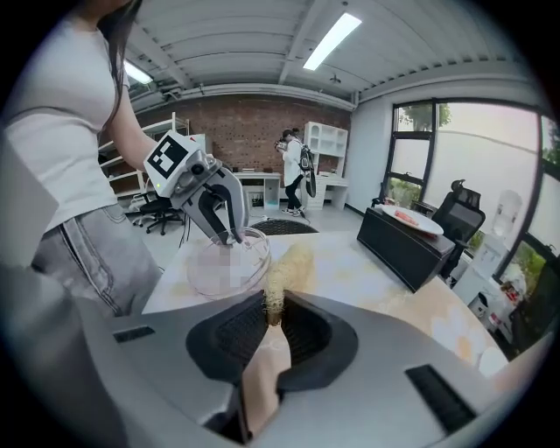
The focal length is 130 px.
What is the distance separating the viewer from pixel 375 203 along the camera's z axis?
7.868ft

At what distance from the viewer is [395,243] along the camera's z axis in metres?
0.22

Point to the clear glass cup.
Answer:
[255, 256]

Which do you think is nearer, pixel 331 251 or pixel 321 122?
pixel 331 251

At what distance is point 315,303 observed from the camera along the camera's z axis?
83 mm

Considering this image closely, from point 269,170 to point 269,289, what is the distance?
3076 millimetres

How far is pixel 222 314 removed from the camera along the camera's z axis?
6.2 cm

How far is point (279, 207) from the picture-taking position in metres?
2.91

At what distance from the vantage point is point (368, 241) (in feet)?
0.97

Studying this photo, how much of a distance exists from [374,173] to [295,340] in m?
3.27

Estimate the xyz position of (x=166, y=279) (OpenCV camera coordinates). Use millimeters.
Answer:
(-200, 97, 191)

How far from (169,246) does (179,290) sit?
6.009 ft

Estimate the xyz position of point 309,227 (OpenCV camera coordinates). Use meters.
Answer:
(0.179, 0.007, 0.701)

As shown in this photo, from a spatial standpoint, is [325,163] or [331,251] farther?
[325,163]

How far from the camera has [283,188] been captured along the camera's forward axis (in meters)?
3.13

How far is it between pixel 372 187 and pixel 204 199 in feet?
10.56

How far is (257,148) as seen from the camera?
8.902ft

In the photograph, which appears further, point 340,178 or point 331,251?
point 340,178

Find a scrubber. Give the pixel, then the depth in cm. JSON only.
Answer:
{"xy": [288, 268], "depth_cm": 12.4}
